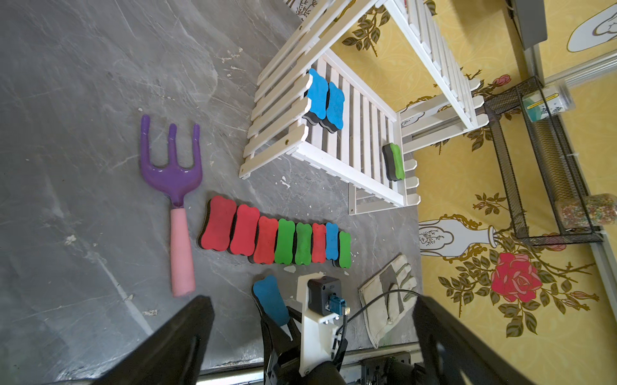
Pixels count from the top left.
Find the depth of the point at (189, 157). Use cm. 31.8 cm
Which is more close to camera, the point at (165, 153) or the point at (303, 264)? the point at (165, 153)
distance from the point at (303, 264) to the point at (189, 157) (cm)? 25.3 cm
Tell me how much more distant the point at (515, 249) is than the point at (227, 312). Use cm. 32.7 cm
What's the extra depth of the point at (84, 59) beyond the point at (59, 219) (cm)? 4.0 cm
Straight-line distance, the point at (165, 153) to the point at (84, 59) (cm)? 13.2 cm
